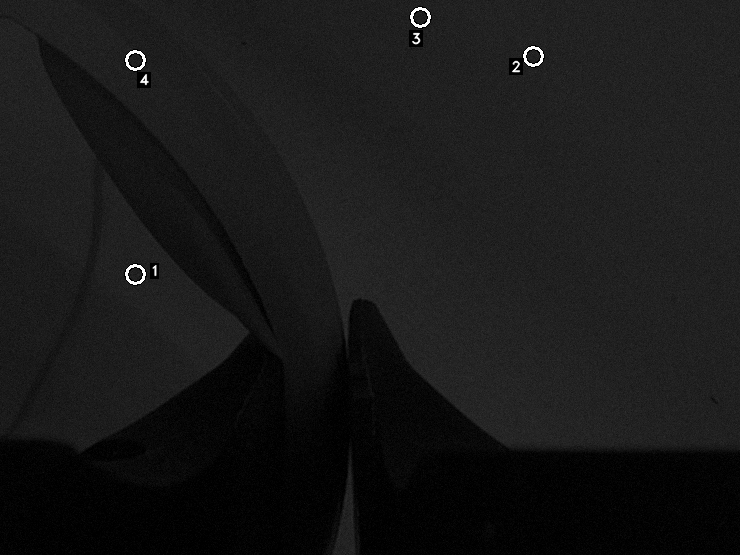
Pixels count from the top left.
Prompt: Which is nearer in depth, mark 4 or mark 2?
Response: mark 4

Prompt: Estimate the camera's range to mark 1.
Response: 34.5 cm

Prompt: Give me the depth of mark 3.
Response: 36.2 cm

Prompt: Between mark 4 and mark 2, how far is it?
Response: 30.2 cm

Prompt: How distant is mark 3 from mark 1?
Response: 19.1 cm

